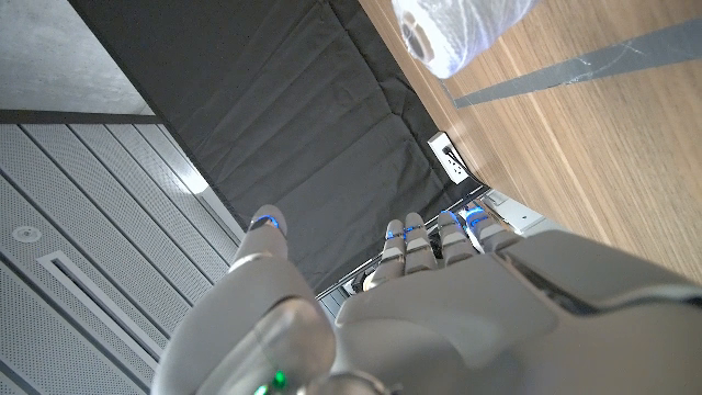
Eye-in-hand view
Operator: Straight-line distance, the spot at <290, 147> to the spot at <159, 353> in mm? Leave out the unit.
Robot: 1123
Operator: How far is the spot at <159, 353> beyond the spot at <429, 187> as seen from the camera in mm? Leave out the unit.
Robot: 310
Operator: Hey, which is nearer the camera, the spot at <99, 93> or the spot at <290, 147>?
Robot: spot at <290, 147>
